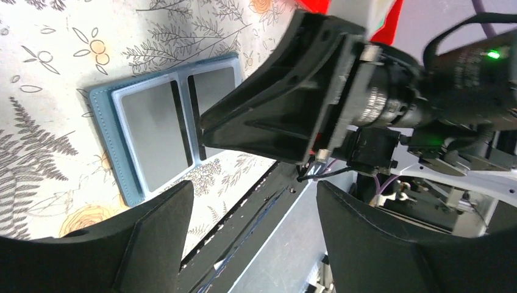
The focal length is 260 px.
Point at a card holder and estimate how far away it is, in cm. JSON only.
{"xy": [149, 107], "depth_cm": 20.7}
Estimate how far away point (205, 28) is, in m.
0.246
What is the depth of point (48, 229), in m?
0.179
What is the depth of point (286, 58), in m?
0.200
